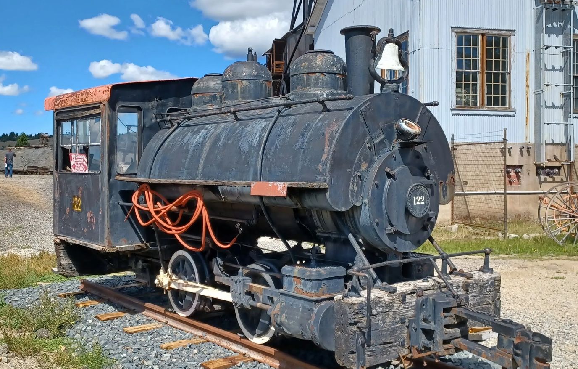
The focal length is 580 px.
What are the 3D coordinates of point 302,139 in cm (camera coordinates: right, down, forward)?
(13, -42, 550)

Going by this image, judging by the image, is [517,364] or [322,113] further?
[322,113]

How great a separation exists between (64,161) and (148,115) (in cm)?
198

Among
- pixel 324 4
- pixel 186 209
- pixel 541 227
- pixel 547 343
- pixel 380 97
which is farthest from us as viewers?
pixel 324 4

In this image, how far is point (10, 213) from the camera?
20.3 metres

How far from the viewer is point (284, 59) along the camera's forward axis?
26.4 metres

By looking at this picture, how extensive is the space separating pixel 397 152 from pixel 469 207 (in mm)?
10962

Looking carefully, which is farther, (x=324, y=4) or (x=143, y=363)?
(x=324, y=4)

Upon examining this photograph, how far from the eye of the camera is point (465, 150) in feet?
51.2

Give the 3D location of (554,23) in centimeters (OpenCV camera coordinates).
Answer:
(730, -442, 1604)

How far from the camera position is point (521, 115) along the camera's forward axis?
1590 cm

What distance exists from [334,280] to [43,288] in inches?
245

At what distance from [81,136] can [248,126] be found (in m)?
3.45

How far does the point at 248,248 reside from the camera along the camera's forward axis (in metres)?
7.21

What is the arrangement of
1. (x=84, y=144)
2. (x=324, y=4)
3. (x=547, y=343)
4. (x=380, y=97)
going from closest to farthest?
(x=547, y=343) → (x=380, y=97) → (x=84, y=144) → (x=324, y=4)

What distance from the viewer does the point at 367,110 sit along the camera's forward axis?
533 cm

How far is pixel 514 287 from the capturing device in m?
9.68

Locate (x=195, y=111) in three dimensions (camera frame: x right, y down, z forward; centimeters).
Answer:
(-128, -100, 792)

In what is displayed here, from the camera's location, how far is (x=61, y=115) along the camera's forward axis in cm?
906

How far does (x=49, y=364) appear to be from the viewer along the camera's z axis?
5904 mm

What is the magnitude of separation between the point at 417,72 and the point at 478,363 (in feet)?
35.2

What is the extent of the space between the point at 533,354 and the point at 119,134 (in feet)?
19.6

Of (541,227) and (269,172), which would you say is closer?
(269,172)
